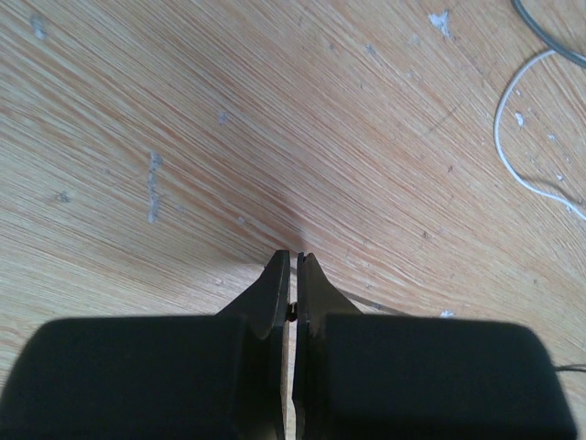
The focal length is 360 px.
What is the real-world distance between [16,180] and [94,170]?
0.02 meters

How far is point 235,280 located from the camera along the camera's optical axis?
5.94 inches

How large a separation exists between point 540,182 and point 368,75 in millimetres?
124

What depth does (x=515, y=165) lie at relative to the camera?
181 mm

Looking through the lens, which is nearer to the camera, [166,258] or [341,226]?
[166,258]

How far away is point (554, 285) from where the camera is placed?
0.768ft

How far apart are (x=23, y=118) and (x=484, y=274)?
0.733 feet

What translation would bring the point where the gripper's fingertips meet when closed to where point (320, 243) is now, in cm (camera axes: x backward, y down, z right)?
(-0.8, -0.8, 1.8)

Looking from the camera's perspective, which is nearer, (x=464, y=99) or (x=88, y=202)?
(x=88, y=202)

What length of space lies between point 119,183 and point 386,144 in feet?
0.34

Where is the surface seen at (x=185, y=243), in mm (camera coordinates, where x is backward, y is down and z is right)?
(-137, 9, -42)

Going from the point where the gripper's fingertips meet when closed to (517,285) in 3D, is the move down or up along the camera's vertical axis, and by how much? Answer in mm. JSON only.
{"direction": "down", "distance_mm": 22}

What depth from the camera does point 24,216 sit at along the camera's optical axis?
115 millimetres

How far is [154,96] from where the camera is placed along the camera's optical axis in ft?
0.38

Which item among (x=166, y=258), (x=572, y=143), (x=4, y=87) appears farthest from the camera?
(x=572, y=143)

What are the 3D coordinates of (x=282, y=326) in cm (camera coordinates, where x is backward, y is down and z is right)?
(-7.4, 2.2, -0.2)

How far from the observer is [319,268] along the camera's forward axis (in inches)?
4.78

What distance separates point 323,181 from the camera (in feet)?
0.48

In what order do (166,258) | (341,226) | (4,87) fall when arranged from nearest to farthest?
(4,87), (166,258), (341,226)

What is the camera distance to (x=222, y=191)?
0.14 meters

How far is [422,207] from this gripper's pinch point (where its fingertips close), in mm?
75

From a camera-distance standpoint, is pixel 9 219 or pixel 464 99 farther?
pixel 464 99

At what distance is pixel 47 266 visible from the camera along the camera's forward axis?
0.12m

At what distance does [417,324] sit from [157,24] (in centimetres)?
11.5

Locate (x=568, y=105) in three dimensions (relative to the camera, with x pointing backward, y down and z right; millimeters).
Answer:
(-179, -58, 138)

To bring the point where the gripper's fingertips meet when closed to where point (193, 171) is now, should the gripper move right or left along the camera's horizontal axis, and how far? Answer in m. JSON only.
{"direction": "left", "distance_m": 0.030}

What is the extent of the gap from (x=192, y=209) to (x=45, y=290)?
0.193 ft
